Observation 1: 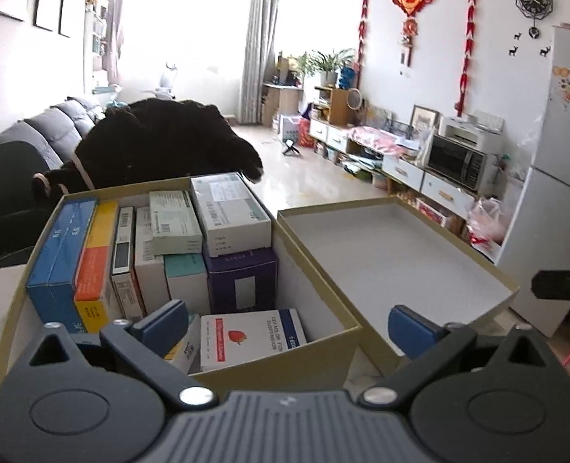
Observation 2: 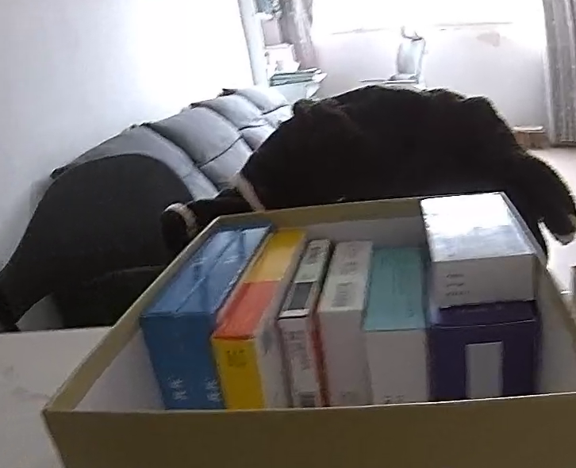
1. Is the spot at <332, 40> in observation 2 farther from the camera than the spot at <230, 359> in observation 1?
yes
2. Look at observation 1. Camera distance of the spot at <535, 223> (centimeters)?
115.1 cm
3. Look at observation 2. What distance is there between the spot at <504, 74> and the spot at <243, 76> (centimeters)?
208.3 cm
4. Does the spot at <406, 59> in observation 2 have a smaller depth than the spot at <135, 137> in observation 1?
no
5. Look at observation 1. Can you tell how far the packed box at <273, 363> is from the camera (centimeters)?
15.9 cm
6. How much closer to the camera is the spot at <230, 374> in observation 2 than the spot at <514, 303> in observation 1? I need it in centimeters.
96.6 cm
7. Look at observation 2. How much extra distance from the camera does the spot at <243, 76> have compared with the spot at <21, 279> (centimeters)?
246.3 cm
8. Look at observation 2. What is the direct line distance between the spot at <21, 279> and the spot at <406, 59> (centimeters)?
362.5 cm
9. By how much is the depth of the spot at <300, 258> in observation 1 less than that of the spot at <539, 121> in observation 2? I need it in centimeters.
413.5 cm
